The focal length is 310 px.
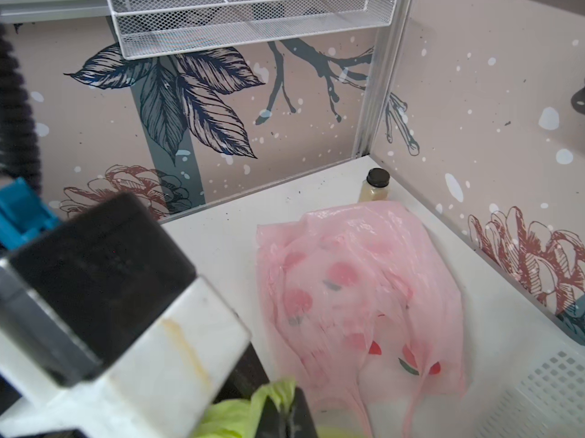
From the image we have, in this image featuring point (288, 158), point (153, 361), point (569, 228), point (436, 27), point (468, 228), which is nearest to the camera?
point (153, 361)

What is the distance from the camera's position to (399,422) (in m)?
0.41

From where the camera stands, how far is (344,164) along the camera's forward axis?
799 mm

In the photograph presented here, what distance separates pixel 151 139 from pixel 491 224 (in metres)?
0.70

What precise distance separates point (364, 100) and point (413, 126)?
0.14 metres

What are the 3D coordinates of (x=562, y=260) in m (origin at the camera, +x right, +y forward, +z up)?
(0.467, 0.545, -0.068)

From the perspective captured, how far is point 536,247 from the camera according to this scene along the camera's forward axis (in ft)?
1.89

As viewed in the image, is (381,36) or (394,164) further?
(394,164)

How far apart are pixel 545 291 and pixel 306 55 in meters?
0.62

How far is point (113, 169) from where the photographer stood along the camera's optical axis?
582 mm

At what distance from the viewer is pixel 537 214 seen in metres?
0.56

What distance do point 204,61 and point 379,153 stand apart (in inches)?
20.01

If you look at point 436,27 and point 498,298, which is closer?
point 498,298

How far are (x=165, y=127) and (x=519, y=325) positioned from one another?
28.03 inches

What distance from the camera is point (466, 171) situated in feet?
2.15

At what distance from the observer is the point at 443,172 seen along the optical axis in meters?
0.70

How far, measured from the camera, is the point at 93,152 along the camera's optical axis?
21.55 inches

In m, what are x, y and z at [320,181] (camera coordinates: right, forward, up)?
(0.066, 0.749, 0.085)

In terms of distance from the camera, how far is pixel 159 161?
0.62 metres

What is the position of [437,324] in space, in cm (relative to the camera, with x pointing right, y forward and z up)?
(22.9, 49.0, -15.7)

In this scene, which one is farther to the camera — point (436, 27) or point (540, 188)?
point (436, 27)

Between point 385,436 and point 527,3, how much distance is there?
24.85 inches

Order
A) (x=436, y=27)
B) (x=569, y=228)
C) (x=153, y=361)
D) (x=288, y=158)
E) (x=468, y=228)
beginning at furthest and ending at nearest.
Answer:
(x=288, y=158) → (x=468, y=228) → (x=436, y=27) → (x=569, y=228) → (x=153, y=361)
